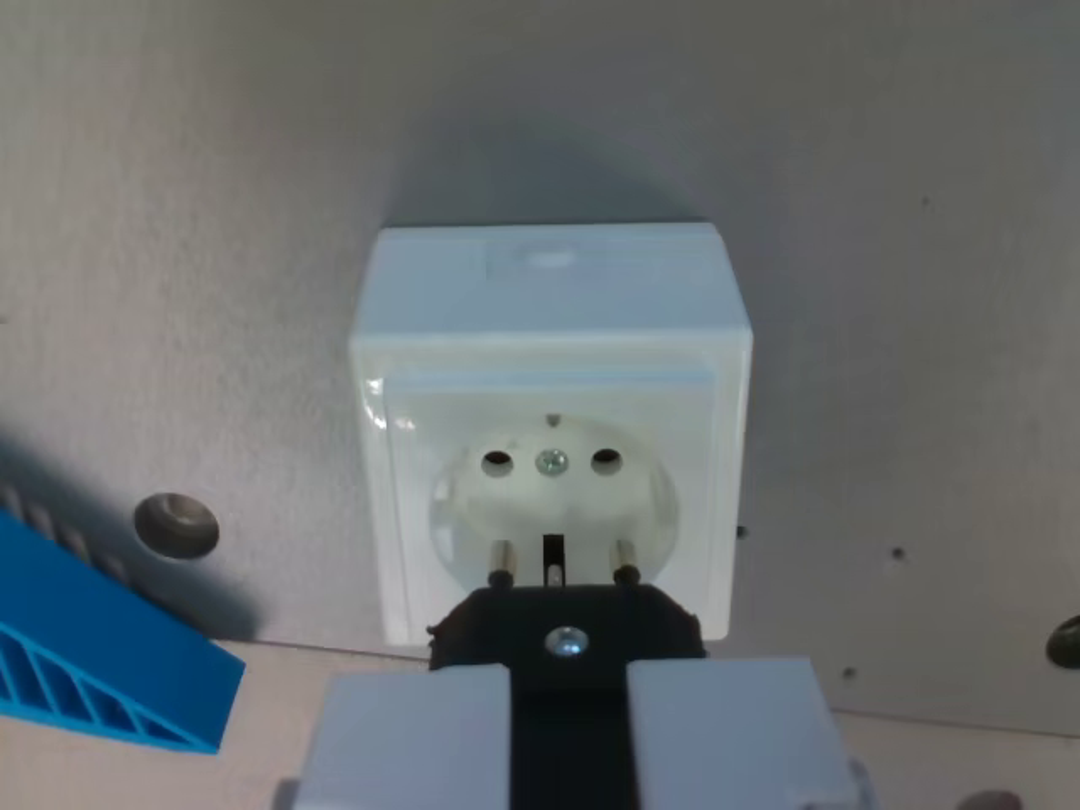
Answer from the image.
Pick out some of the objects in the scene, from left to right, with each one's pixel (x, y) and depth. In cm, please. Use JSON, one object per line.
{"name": "blue plastic part", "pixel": [80, 652], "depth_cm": 20.4}
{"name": "white power socket", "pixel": [586, 387], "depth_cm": 15.2}

